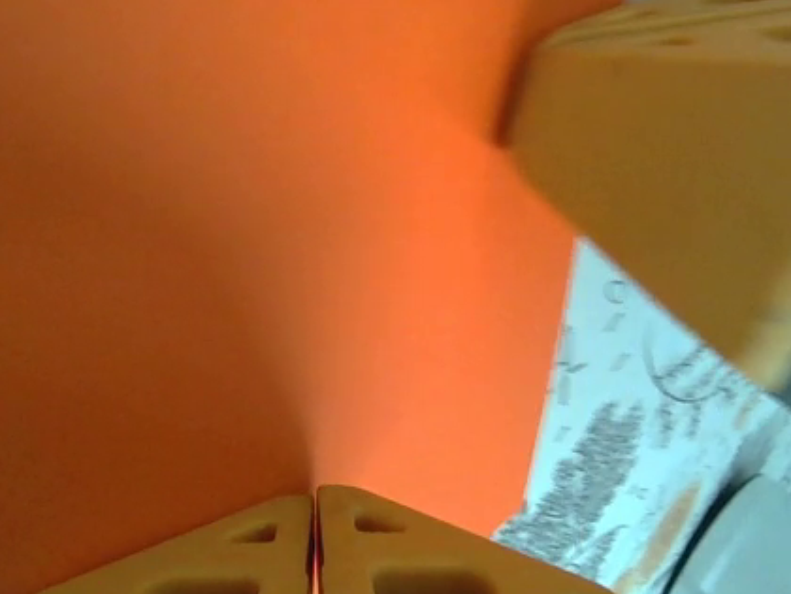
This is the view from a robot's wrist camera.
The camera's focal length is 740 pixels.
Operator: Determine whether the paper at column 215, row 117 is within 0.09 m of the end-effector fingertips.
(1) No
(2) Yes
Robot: 2
